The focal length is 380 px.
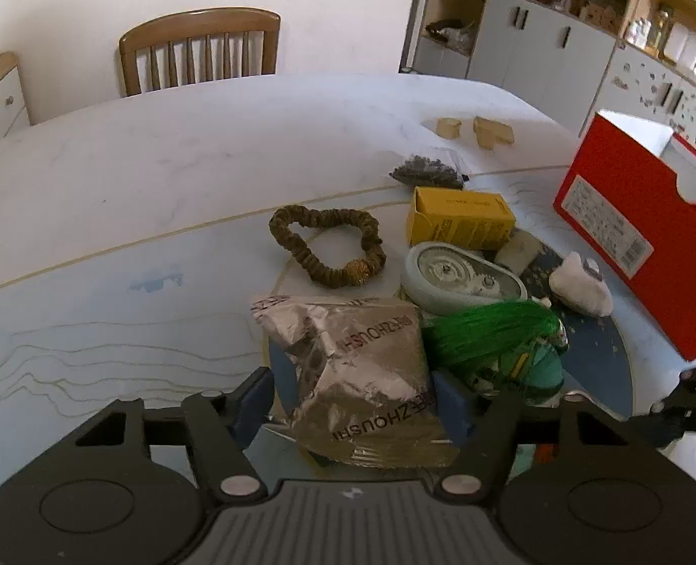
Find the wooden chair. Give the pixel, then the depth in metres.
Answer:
[201,23], 0.781 metres

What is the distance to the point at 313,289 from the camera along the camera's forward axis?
22.0cm

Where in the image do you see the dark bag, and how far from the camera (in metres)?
[426,171], 0.283 metres

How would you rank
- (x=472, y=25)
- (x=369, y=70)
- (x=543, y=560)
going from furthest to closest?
(x=472, y=25)
(x=369, y=70)
(x=543, y=560)

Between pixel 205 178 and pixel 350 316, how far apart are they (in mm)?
201

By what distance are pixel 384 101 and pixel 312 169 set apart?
7.87 inches

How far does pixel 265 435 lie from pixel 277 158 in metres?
0.235

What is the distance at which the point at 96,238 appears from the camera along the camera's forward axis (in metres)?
0.225

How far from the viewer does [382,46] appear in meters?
1.154

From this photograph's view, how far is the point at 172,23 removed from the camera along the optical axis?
2.403 ft

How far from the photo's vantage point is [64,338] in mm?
172

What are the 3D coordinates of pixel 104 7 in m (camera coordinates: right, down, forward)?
(-0.653, -0.739, 0.642)

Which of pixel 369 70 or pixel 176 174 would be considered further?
pixel 369 70

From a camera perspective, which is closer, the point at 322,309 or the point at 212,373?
the point at 322,309

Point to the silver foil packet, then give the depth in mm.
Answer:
[361, 372], 134 mm

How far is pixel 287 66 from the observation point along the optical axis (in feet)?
3.499

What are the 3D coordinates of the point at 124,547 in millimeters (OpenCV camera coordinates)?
(-34, 40, 39)

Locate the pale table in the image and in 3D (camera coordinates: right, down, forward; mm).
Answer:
(154, 176), at (-162, -89, 278)

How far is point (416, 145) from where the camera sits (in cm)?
36.2

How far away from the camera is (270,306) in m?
0.158

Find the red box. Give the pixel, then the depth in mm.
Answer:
[652,247], 233 mm

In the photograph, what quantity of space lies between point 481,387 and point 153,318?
0.173 meters
